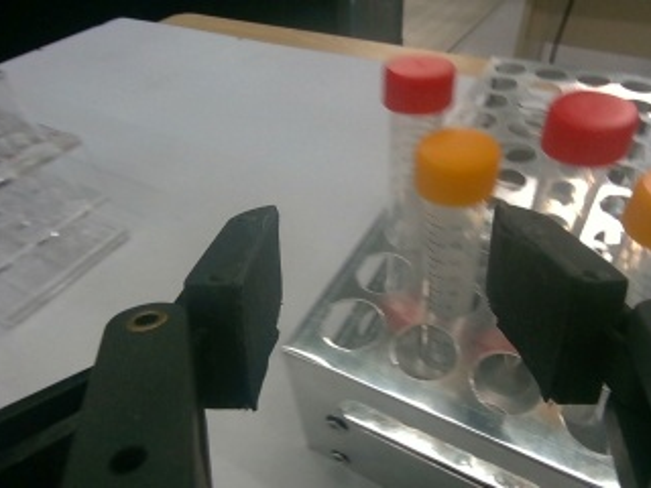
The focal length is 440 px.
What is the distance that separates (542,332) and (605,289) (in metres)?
0.015

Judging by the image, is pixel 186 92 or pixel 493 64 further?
pixel 186 92

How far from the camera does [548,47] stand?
1385mm

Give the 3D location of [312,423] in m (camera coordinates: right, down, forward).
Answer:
(-0.005, 0.065, 0.161)

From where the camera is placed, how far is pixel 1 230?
0.788 ft

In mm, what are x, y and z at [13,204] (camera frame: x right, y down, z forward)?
(-159, -20, 235)

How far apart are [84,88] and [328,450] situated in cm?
43.8

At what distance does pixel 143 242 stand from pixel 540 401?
242 millimetres

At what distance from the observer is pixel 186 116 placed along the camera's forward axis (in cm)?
39.8

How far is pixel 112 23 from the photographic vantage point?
60.0 centimetres

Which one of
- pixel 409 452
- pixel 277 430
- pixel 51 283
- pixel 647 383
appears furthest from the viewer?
pixel 51 283

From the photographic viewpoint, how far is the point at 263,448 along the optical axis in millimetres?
183

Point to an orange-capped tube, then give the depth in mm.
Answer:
(456, 216), 109 mm

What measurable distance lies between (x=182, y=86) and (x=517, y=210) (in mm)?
417

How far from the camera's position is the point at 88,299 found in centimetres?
25.1

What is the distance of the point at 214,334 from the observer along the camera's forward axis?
7.6cm

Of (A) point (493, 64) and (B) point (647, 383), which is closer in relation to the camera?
(B) point (647, 383)

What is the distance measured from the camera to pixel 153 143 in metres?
0.368
